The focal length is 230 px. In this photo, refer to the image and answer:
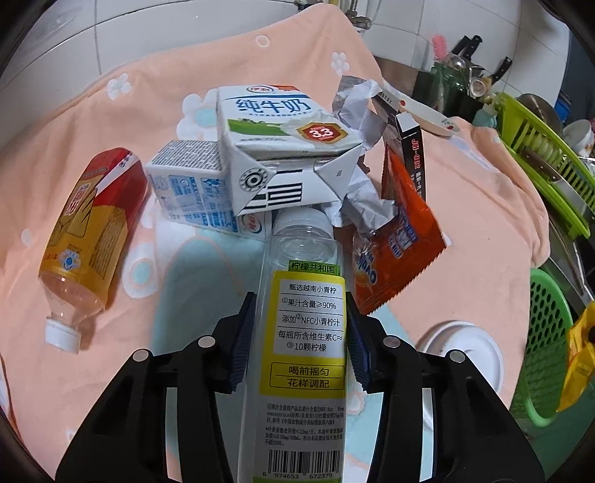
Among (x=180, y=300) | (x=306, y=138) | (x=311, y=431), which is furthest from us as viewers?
(x=180, y=300)

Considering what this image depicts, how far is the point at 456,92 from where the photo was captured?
43.7 cm

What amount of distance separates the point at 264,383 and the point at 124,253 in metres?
0.172

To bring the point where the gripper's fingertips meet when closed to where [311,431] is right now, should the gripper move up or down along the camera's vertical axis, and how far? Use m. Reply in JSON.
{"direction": "down", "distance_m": 0.039}

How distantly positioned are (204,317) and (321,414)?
0.102 metres

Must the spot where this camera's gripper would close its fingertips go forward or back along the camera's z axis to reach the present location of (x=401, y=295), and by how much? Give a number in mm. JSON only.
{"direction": "forward", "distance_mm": 31}

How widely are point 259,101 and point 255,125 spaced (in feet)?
0.130

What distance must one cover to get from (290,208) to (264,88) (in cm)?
9.7

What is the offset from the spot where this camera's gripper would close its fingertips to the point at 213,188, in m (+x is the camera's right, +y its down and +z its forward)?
(-0.058, -0.070, 0.016)

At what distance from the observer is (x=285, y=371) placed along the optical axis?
80 mm

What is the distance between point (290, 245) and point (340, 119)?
0.313 ft

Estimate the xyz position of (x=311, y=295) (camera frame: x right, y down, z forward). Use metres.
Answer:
(0.006, 0.024, 0.099)

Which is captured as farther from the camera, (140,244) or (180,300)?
(140,244)

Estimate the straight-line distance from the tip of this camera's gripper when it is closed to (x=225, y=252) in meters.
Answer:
0.077

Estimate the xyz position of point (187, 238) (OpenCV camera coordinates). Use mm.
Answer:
(-94, -1, 179)

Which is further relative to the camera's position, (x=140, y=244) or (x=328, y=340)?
(x=140, y=244)

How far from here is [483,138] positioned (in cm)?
37.2

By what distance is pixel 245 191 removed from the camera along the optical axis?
0.335ft

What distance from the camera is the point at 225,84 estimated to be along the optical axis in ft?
0.876

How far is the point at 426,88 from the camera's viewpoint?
0.464 metres

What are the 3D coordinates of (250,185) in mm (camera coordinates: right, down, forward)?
(-22, -25, 101)

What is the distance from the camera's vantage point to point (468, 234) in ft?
0.681

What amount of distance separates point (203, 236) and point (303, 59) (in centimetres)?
33.0

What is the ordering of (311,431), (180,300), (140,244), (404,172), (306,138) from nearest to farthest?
(311,431) < (306,138) < (404,172) < (180,300) < (140,244)

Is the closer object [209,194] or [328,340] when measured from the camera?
[328,340]

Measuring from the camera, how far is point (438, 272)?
177 millimetres

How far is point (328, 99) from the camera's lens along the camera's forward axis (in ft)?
1.088
